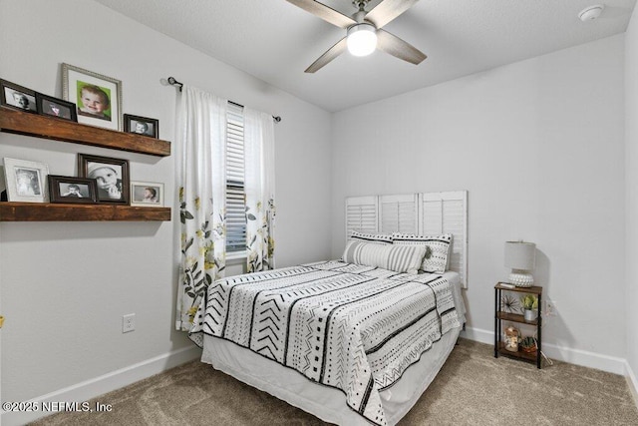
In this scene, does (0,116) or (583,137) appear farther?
(583,137)

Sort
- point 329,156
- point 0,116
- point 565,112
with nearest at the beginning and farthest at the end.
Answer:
1. point 0,116
2. point 565,112
3. point 329,156

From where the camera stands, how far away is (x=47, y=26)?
1.90 meters

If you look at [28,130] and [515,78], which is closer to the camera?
[28,130]

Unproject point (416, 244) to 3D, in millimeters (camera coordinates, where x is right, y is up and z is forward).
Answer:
(966, -317, 3104)

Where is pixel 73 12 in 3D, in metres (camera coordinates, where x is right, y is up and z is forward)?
(-1.58, 1.28, 2.00)

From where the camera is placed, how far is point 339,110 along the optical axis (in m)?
4.11

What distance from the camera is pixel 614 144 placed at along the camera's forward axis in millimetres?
2428

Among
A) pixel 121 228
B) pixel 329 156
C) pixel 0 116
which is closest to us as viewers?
pixel 0 116

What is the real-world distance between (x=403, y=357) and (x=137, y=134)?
7.53ft

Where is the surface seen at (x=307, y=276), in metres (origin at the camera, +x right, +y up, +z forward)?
(-0.10, -0.54, 2.65)

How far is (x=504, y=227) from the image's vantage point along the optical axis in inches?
114

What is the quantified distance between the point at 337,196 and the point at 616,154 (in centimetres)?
269

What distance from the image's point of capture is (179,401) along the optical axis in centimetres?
201

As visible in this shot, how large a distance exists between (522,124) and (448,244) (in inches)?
50.0

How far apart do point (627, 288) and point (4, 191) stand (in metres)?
4.11

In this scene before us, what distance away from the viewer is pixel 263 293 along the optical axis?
6.92ft

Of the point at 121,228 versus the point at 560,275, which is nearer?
the point at 121,228

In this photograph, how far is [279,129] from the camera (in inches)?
136

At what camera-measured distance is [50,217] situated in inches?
70.4

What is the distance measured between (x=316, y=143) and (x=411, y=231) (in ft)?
5.27

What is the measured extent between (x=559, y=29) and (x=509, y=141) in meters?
0.90

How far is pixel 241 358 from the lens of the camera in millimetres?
2137
